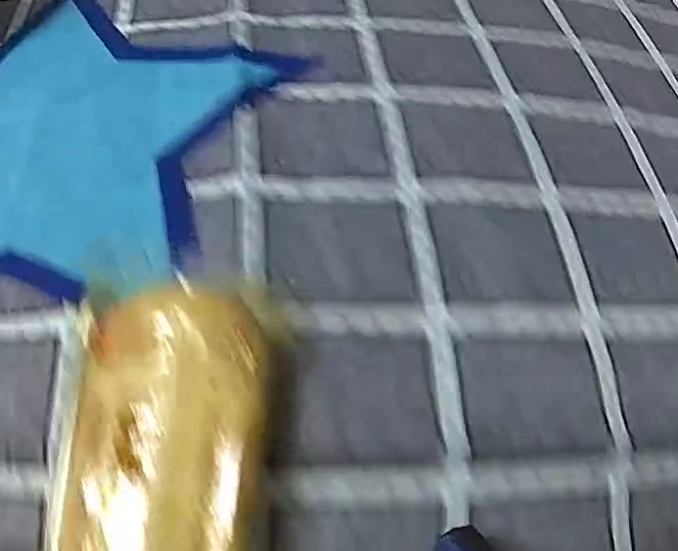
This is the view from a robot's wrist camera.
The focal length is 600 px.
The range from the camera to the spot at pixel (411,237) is 15 cm.
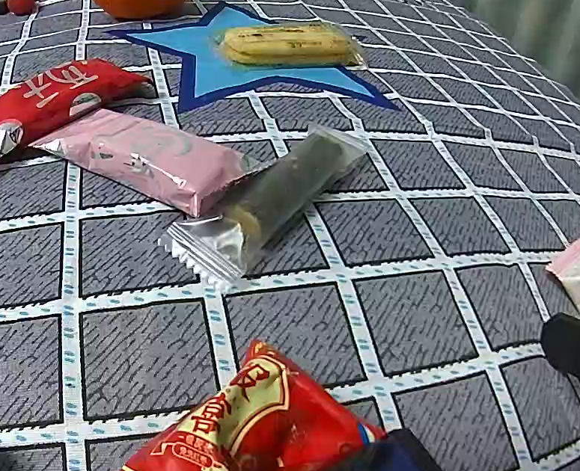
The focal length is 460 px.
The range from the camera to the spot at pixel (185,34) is 27 cm.
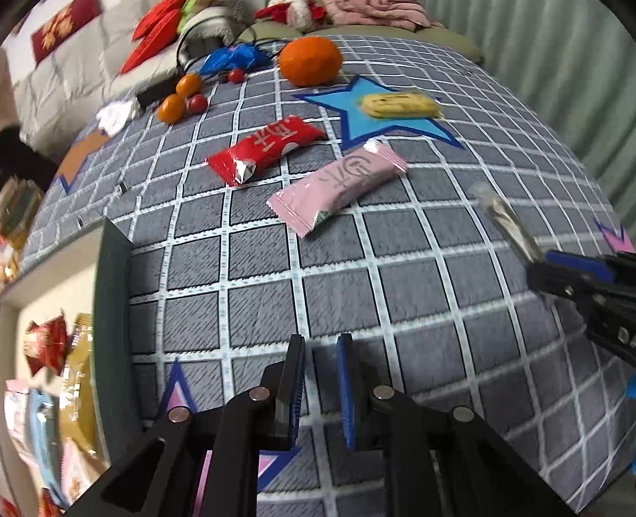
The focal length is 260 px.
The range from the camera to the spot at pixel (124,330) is 12 cm.
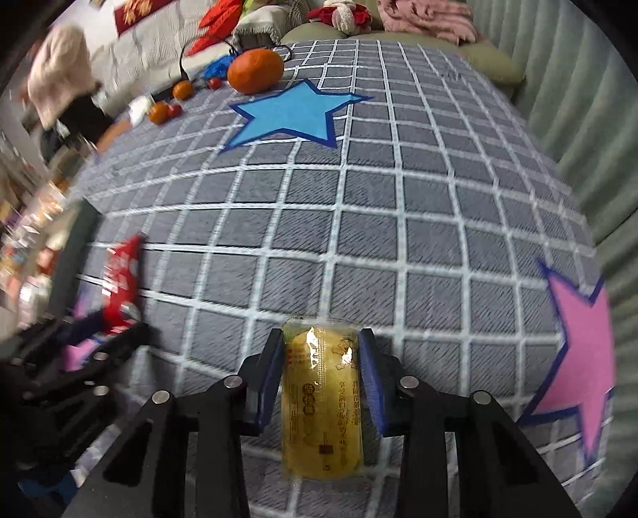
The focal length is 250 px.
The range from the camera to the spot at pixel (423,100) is 21 cm.
